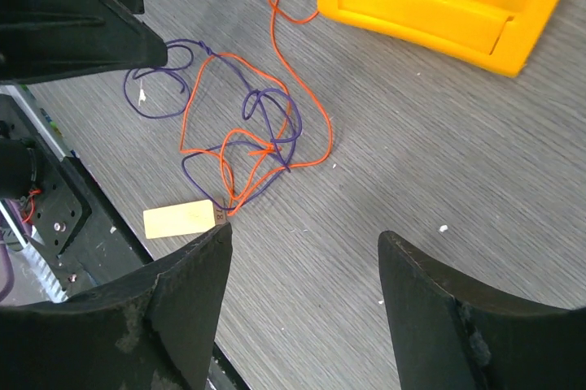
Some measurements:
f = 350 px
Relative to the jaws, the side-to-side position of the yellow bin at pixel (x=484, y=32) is 9 centimeters right.
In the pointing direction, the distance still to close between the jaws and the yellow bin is 9 centimeters.
